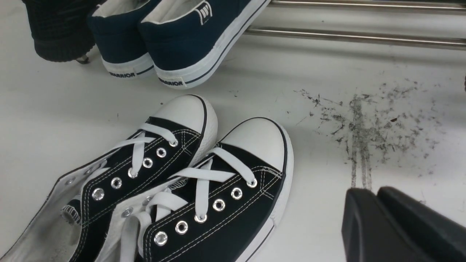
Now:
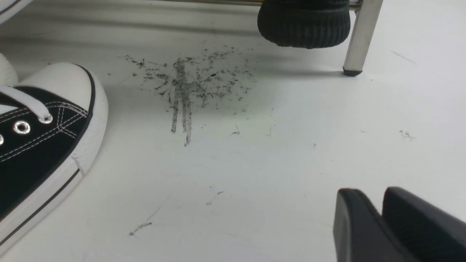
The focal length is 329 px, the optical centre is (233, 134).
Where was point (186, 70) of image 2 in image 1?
[363, 111]
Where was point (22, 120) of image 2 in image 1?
[237, 186]
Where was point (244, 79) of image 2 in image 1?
[430, 129]
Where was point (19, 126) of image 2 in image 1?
[234, 192]
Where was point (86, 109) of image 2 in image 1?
[281, 170]
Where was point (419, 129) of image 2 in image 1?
out of view
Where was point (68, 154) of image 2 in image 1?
[268, 215]
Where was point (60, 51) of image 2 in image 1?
[243, 82]
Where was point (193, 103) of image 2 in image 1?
[373, 156]
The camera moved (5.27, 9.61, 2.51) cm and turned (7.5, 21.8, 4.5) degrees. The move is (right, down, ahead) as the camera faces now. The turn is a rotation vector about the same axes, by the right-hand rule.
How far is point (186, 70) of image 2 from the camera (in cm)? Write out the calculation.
In image 1: (363, 111)
Lens distortion: small
With the camera's turn undone = (363, 111) rotated by (-7.5, -21.8, -4.5) degrees = (231, 150)
Parallax in y = 150 - 70 = 80 px
Pixels from centre = 150 - 134 = 16 px
Depth = (focal length * move down - pixels from centre * move ahead) / parallax = (329 * 9.61 - 16 * 2.51) / 80 = (3161.69 - 40.16) / 80 = 3121.53 / 80 = 39.0 cm
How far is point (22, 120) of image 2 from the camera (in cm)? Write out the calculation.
In image 1: (237, 186)
Lens distortion: small
With the camera's turn undone = (237, 186) rotated by (-7.5, -21.8, -4.5) degrees = (111, 242)
Parallax in y = 242 - 120 = 122 px
Pixels from centre = 242 - 134 = 108 px
Depth = (focal length * move down - pixels from centre * move ahead) / parallax = (329 * 9.61 - 108 * 2.51) / 122 = (3161.69 - 271.08) / 122 = 2890.61 / 122 = 23.7 cm
